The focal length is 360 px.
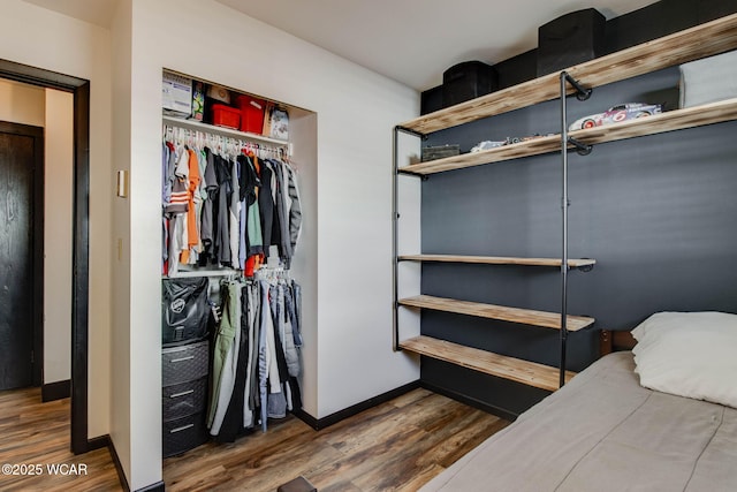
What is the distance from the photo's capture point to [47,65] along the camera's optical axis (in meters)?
2.01

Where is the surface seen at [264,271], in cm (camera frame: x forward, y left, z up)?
(260, 75, -18)

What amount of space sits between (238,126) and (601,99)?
7.39ft

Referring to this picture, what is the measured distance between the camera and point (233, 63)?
80.6 inches

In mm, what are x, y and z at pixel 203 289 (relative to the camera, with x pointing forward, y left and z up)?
(2229, 1016, -269)

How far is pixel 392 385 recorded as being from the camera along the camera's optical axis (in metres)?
2.92

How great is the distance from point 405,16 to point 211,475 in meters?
2.77

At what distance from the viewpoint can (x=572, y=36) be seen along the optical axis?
1990 mm

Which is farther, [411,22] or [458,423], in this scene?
[458,423]

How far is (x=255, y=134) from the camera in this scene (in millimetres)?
2463

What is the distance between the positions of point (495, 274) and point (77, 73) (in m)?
2.94

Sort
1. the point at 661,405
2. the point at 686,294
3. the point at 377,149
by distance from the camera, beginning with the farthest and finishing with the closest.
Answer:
the point at 377,149 → the point at 686,294 → the point at 661,405

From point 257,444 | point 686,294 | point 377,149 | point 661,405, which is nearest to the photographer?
point 661,405

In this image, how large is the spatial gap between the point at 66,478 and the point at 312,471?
1.30 m

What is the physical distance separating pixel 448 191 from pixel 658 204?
1372mm

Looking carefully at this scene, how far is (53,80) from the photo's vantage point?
2027 millimetres

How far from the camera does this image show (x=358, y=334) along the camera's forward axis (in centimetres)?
268

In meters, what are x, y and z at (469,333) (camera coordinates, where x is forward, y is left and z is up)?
(2.81, -0.78, -0.68)

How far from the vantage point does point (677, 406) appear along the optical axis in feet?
4.05

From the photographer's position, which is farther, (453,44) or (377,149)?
(377,149)

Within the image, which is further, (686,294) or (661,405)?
(686,294)

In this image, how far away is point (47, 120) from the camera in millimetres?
2990

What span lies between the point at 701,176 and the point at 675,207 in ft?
0.59
